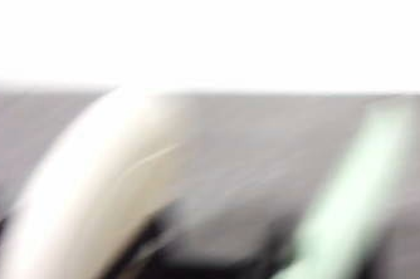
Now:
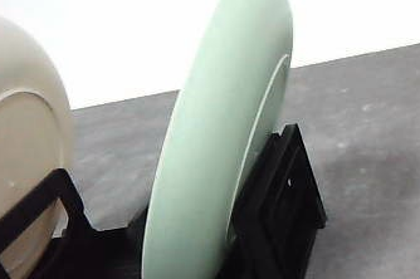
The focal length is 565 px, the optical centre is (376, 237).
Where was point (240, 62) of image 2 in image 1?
[375, 211]
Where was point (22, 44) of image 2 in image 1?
[165, 108]
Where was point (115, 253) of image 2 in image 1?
[199, 277]
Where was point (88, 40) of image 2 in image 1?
[176, 28]
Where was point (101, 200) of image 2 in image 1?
[181, 208]
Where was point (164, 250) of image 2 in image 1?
out of view
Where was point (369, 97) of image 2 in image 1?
out of view
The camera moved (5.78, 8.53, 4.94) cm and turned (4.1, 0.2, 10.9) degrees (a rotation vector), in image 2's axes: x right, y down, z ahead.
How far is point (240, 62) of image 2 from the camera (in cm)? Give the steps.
Same point in image 1: (375, 211)
Lens distortion: small
With the camera's turn undone = (375, 211) rotated by (-4.1, -0.2, -10.9) degrees = (372, 252)
Parallax in y = 252 - 62 = 190 px
Pixels from centre = 252 - 237 = 15 px
Depth = (focal length · move down - pixels from centre · move ahead) / parallax = (565 · 8.53 - 15 · 4.94) / 190 = (4819.45 - 74.1) / 190 = 4745.35 / 190 = 25.0 cm
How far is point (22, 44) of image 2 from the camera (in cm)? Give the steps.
Same point in image 1: (165, 108)
Lens distortion: small
With the camera's turn undone = (165, 108) rotated by (-4.1, -0.2, -10.9) degrees = (149, 191)
Parallax in y = 191 - 44 = 147 px
Pixels from centre = 191 - 237 = -46 px
Depth = (focal length · move down - pixels from centre · move ahead) / parallax = (565 · 8.53 - (-46) · 4.94) / 147 = (4819.45 - (-227.24)) / 147 = 5046.69 / 147 = 34.3 cm
